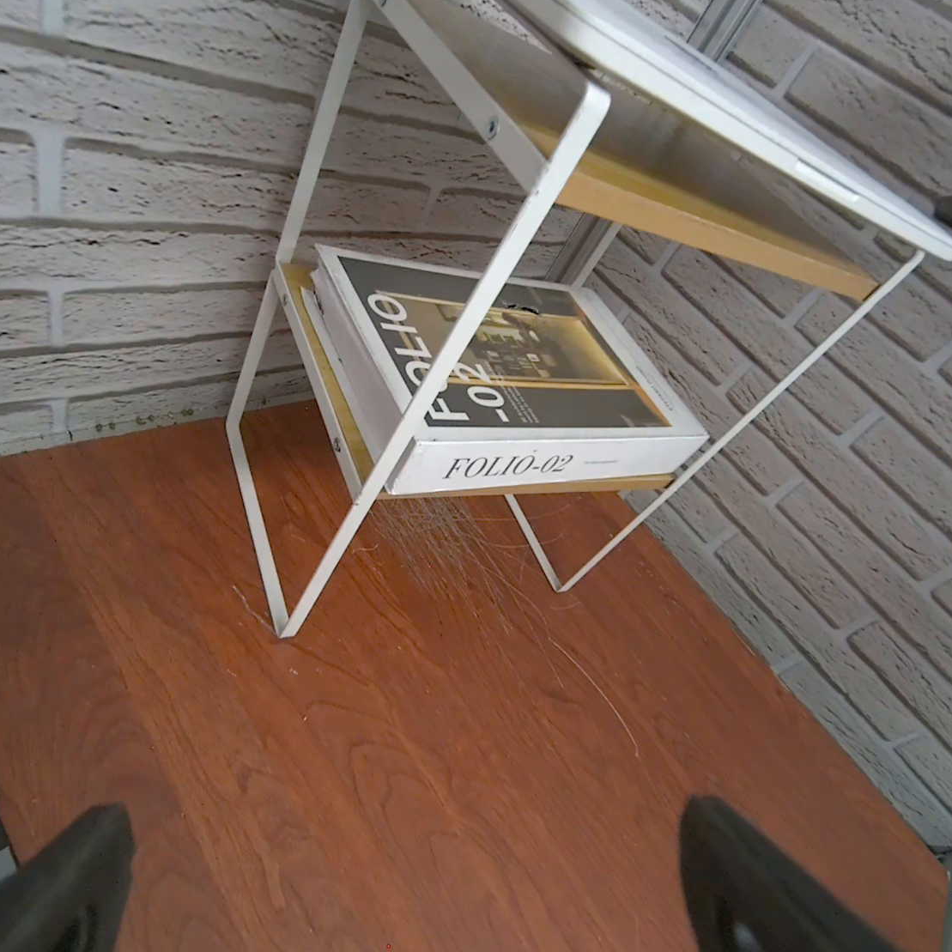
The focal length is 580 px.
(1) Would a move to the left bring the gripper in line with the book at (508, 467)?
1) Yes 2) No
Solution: 2)
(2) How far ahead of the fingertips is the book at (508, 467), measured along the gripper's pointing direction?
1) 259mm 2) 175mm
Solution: 1)
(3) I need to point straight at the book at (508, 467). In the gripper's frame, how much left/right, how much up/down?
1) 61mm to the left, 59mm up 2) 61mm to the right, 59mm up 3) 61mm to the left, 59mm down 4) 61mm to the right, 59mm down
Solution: 4)
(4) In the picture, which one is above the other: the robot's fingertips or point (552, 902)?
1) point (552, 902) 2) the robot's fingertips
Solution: 2)
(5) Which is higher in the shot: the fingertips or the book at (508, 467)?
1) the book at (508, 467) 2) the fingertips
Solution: 1)
